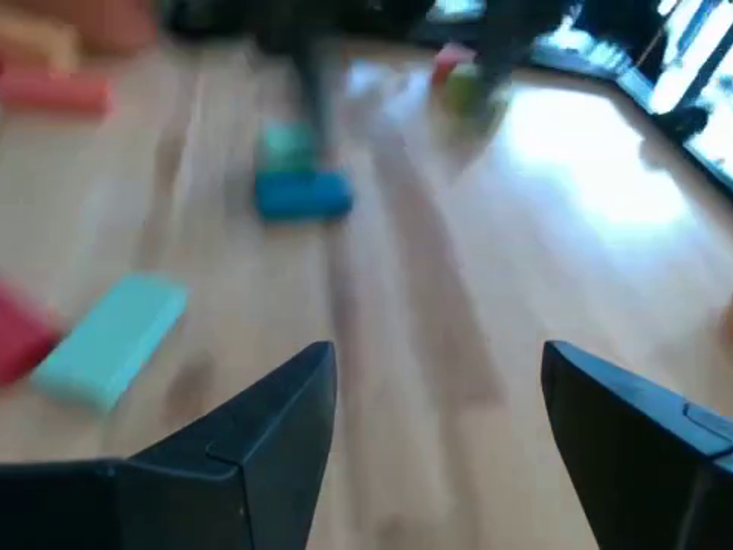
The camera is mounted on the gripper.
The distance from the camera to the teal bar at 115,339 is 21.5 centimetres.
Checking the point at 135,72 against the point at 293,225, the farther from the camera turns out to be the point at 135,72.
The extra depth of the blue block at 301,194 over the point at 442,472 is 9.2 centimetres.
